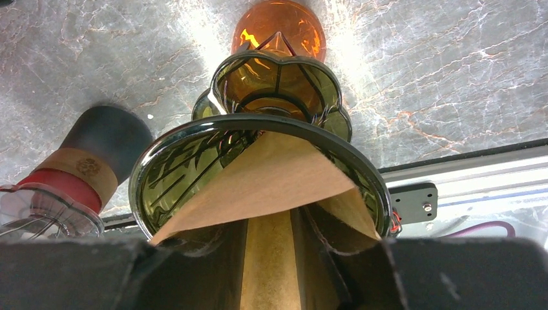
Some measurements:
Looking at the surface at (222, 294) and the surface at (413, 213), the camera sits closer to the surface at (222, 294).
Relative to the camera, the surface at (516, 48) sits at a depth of 26 cm.
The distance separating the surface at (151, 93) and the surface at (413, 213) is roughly 38 cm.
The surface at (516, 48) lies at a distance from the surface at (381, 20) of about 13 cm.
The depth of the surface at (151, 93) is 31 cm.
